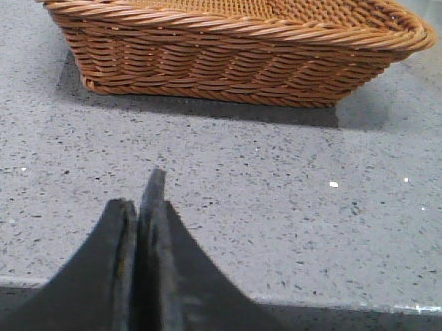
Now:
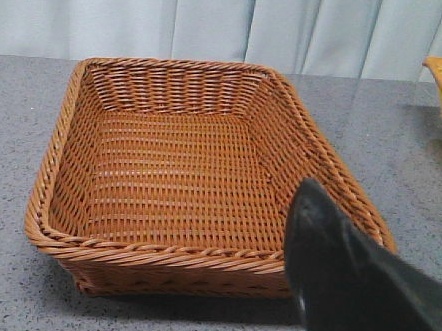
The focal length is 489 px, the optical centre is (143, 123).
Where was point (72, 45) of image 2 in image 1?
out of view
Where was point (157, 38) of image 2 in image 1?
out of view
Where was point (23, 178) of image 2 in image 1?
[24, 16]
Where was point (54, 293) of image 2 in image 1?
[60, 90]
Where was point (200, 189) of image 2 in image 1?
hidden
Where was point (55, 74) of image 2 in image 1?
out of view
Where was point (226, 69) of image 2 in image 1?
out of view
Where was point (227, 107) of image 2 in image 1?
out of view
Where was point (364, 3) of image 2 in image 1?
out of view
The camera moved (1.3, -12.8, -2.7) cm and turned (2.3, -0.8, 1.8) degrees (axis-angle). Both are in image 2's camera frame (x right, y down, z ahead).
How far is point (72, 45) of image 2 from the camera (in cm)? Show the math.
Match in image 1: out of view, so can't triangulate
Estimated depth: about 77.0 cm
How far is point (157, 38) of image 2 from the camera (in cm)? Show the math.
Match in image 1: out of view, so can't triangulate
Estimated depth: about 76.2 cm
